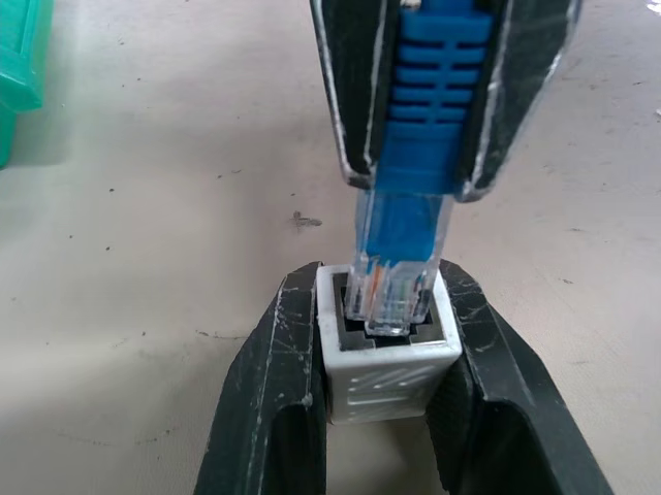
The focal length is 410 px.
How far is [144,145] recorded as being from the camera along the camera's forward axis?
13.3 cm

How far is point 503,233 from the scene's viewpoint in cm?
11.3

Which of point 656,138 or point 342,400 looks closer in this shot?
point 342,400

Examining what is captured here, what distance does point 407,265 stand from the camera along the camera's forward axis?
60 mm

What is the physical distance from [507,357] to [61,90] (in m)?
0.176

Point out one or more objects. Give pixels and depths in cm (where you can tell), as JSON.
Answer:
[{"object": "thin blue cable", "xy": [429, 84]}, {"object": "tiny white plastic coupler", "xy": [387, 356], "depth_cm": 6.4}, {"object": "bin", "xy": [19, 62]}]

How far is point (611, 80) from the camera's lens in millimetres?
151

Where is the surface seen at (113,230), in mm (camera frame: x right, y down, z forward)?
(-61, -5, 114)

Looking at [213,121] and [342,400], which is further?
[213,121]

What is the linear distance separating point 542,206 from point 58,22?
21.5cm

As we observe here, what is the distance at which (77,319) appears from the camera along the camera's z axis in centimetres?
9.9

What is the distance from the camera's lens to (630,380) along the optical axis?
90 millimetres

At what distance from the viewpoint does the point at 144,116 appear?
0.466 ft

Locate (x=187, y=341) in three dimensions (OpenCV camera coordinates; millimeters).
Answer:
(-34, 22, 95)

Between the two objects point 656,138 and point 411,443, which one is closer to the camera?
point 411,443

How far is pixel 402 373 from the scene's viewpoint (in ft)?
0.221

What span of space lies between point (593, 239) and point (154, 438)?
4.73 inches
